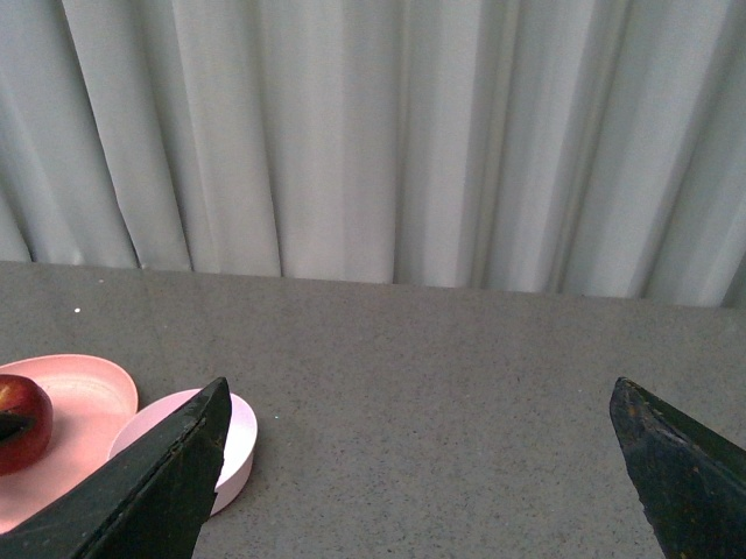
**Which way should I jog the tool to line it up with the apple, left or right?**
left

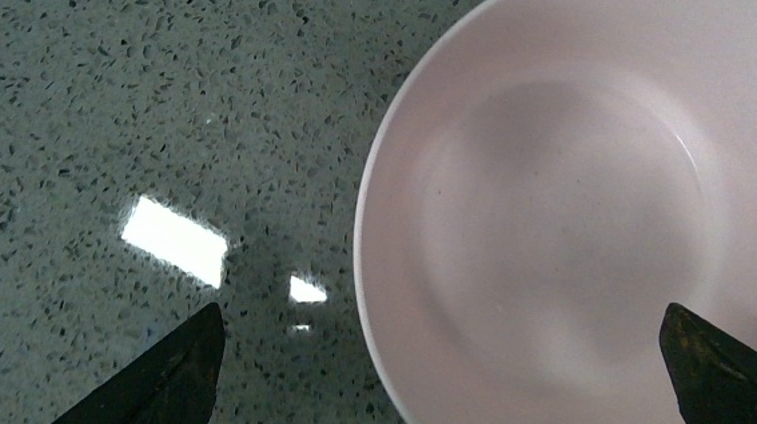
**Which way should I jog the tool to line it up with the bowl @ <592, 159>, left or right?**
right

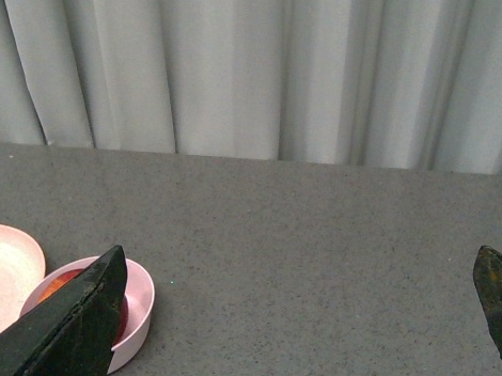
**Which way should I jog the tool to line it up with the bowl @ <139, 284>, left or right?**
left

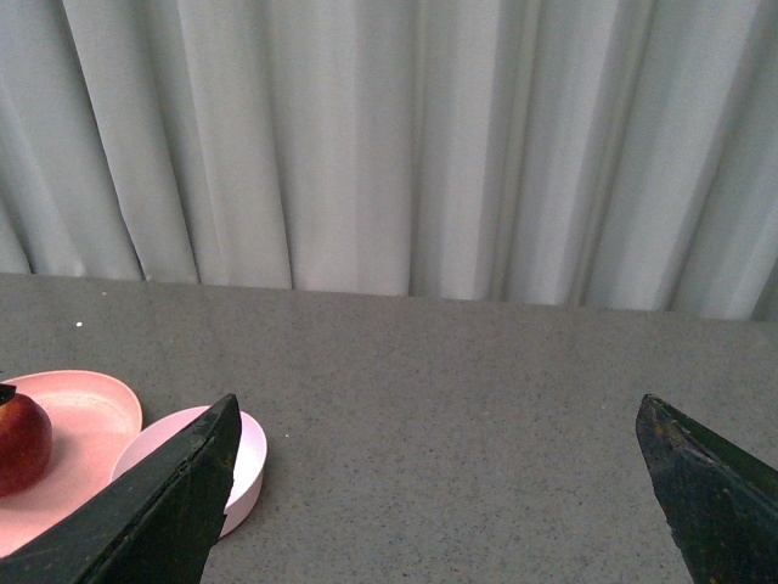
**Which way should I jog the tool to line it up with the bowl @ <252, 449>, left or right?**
left

